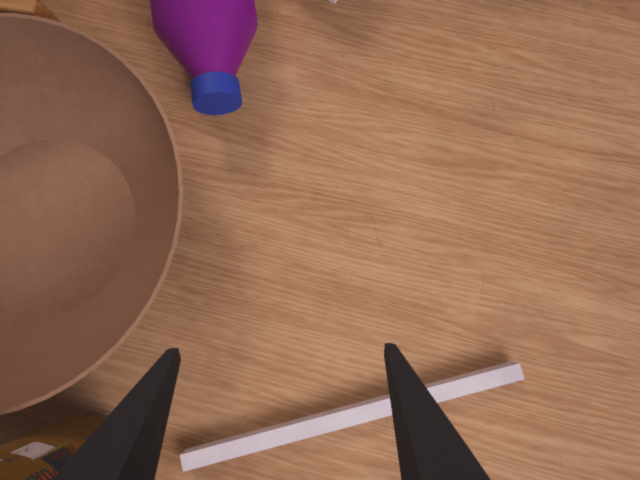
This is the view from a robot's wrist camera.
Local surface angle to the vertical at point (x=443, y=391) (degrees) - 90°
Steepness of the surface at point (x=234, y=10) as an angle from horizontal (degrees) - 53°
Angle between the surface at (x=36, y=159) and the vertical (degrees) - 90°
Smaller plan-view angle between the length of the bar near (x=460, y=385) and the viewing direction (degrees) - 78°
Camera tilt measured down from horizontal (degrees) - 81°
